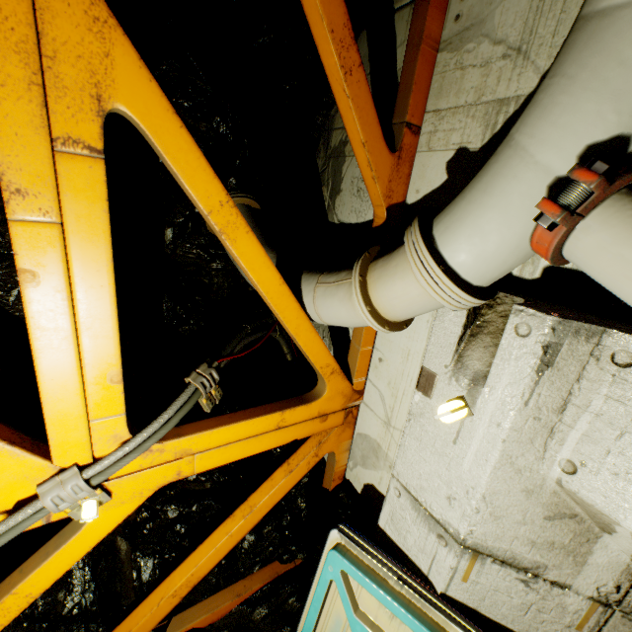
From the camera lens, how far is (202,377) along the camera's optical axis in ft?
8.16

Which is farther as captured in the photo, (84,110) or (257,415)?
(257,415)

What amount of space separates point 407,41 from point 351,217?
1435 mm

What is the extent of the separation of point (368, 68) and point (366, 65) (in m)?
0.05

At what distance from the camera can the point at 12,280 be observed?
281cm

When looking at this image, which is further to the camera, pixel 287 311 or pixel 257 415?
pixel 257 415

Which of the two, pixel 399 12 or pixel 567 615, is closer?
pixel 567 615

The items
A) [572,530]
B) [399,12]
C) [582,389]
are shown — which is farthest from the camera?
[399,12]

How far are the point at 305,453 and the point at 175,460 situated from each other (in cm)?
134

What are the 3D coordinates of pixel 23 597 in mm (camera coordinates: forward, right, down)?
(2137, -1980, 1906)

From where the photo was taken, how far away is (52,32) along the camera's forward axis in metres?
1.33

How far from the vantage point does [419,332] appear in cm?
271

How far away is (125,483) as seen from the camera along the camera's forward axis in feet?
7.36

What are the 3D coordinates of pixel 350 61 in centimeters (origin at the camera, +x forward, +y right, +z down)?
(204, 22, -164)

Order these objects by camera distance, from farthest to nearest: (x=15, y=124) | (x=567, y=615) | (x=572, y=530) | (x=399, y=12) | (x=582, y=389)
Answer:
1. (x=399, y=12)
2. (x=567, y=615)
3. (x=572, y=530)
4. (x=582, y=389)
5. (x=15, y=124)

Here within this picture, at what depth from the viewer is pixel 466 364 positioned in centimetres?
193

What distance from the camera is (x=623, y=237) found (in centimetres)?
116

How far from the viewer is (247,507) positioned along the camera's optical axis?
314 cm

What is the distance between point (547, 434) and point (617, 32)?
1.71 meters

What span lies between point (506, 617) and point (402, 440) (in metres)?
1.24

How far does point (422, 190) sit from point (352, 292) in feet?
3.72

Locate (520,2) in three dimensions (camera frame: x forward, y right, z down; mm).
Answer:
(1895, 1228, -1880)

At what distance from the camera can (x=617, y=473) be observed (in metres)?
1.46
